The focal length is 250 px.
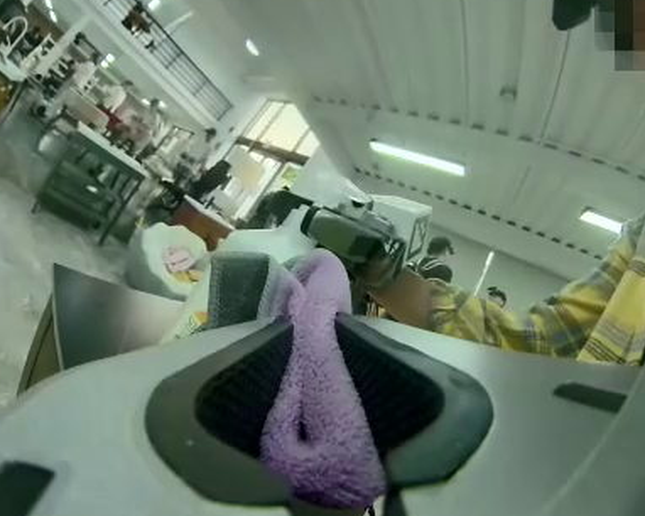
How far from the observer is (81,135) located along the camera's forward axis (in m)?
1.35

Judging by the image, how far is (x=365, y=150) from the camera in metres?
4.06

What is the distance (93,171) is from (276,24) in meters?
2.79

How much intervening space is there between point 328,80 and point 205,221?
2342 millimetres

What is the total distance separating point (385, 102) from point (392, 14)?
1.20 meters

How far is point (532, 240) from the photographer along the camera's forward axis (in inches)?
139.89

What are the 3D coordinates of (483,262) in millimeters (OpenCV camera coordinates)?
(2691, 174, 4015)

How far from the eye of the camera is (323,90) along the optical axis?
9.803 ft

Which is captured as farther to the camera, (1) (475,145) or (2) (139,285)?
(1) (475,145)

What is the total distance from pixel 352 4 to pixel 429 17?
0.71 m

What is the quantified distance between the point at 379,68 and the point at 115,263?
317.5 cm

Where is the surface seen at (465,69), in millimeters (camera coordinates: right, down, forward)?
(1272, -1528, 1646)

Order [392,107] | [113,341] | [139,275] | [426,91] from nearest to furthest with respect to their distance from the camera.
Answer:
[113,341] < [139,275] < [426,91] < [392,107]

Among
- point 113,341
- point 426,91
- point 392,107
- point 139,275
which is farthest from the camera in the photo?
point 392,107

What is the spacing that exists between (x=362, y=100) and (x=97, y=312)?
3.38m

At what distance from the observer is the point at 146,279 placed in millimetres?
1767

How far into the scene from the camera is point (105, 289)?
35.8 centimetres

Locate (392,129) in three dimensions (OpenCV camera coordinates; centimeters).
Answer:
(93.1, -162.0, 294.4)

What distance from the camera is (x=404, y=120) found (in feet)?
8.77

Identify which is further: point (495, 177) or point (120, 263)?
point (495, 177)

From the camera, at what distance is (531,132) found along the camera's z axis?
1850 mm

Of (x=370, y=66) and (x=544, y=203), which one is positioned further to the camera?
(x=544, y=203)

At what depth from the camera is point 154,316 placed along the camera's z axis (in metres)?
0.41
